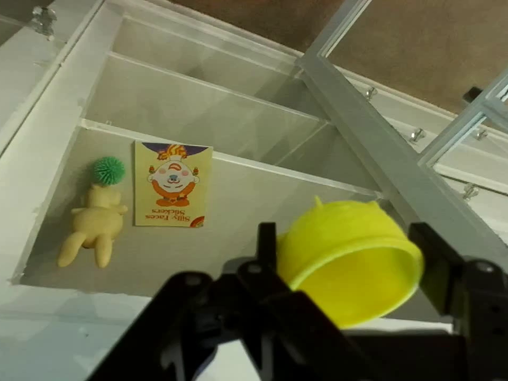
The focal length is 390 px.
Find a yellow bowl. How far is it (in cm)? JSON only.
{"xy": [349, 233], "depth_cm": 15.0}
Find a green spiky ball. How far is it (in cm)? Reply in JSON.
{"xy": [109, 170], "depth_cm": 50.4}
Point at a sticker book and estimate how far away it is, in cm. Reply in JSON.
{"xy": [171, 186], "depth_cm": 56.1}
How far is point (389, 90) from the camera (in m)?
1.272
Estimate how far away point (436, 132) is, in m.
1.095
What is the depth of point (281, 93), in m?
1.131
